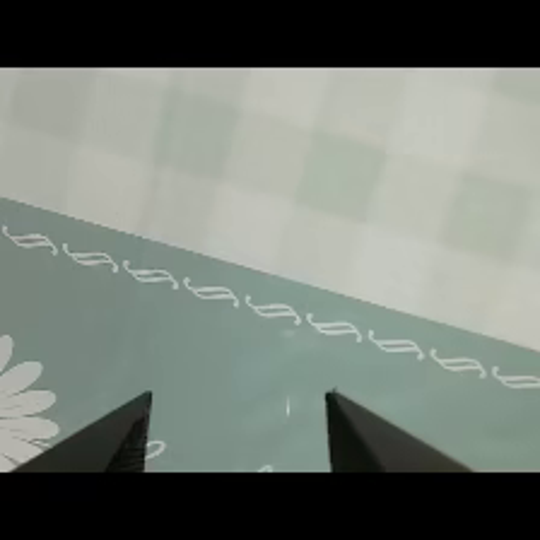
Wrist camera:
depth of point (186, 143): 298 millimetres
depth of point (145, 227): 307 millimetres
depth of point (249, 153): 296 millimetres
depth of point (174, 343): 315 millimetres
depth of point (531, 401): 307 millimetres
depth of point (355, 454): 165 millimetres
